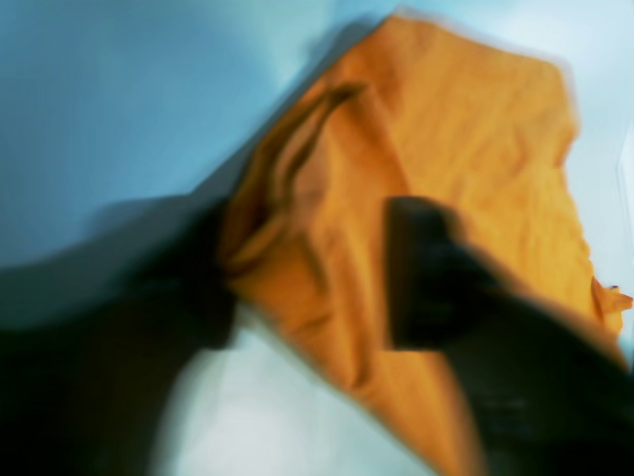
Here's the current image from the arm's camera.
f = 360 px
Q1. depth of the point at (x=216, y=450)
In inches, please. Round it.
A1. About 5 inches from the camera.

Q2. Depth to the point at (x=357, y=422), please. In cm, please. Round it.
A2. I'd say 16 centimeters.

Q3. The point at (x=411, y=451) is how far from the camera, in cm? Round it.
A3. It's roughly 18 centimeters from the lens.

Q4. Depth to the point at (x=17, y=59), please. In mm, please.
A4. It's about 86 millimeters away.

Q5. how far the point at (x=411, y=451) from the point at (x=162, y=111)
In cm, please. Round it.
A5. 19 centimeters

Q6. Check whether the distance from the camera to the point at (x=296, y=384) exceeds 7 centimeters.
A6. Yes

